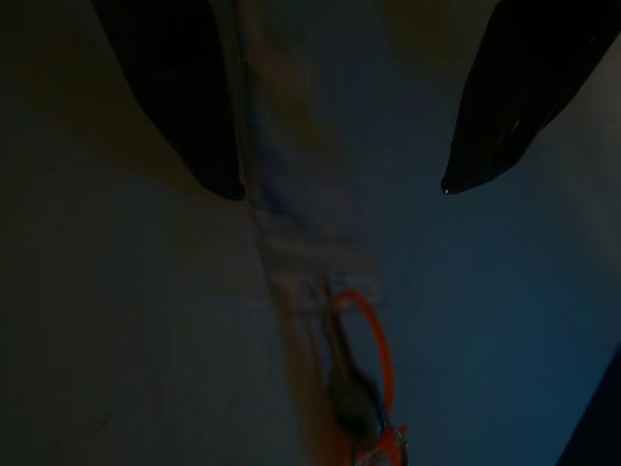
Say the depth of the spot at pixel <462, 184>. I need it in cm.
~10.3 cm
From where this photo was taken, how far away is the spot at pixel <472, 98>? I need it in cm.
~8.9 cm
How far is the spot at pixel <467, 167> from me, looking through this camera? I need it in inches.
~3.8 in
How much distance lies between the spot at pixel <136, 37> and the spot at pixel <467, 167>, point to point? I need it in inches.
~3.1 in
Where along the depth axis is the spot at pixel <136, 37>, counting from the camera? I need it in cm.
~6.3 cm
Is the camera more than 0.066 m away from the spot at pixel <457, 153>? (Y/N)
Y
